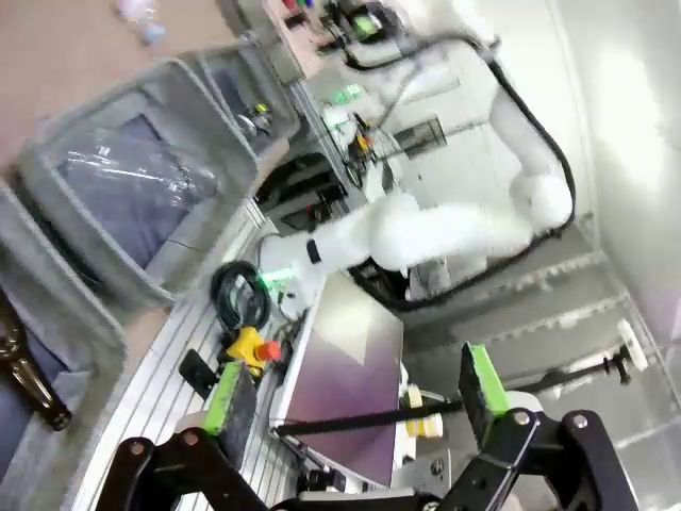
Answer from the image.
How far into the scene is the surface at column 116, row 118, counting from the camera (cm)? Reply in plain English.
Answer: It's roughly 42.4 centimetres from the lens.
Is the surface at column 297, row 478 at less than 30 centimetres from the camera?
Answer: No
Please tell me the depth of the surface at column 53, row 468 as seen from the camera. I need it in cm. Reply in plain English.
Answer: The surface at column 53, row 468 sits about 22.5 centimetres away.
